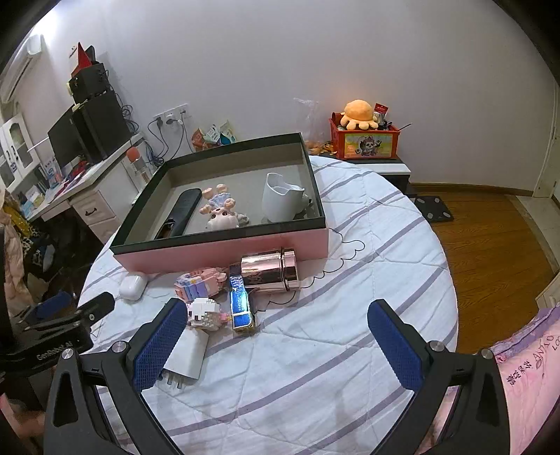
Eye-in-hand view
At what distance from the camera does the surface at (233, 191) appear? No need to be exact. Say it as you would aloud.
Thirty-five centimetres.
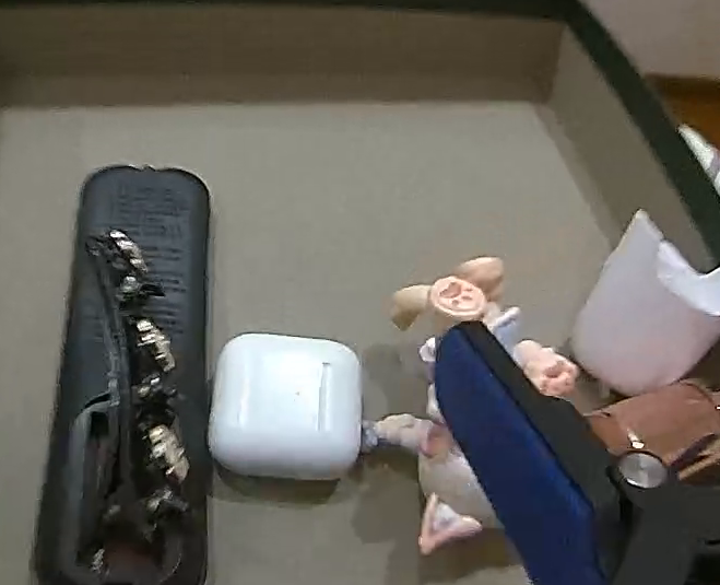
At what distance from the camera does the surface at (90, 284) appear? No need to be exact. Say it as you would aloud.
Nineteen centimetres.
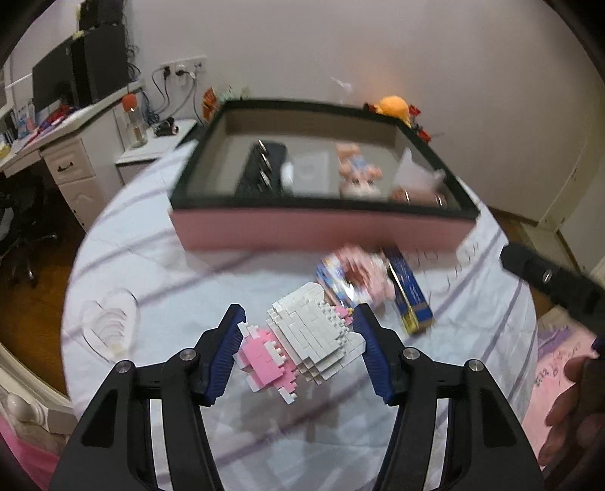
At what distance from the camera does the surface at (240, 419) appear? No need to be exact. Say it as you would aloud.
Eleven centimetres.
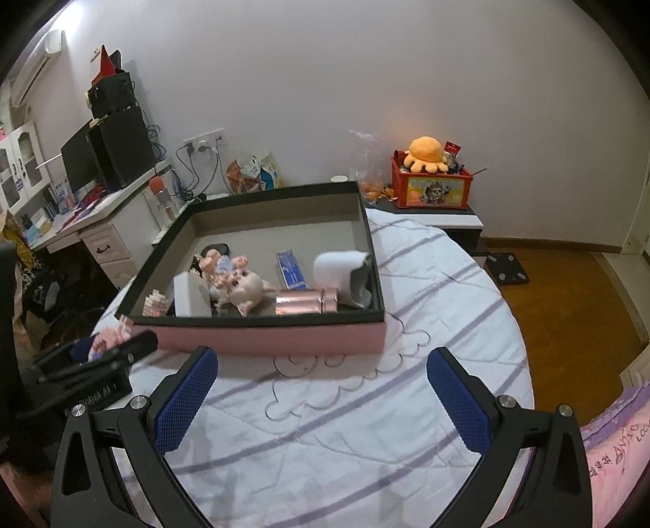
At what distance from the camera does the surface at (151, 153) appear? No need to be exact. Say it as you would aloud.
Ninety-seven centimetres.
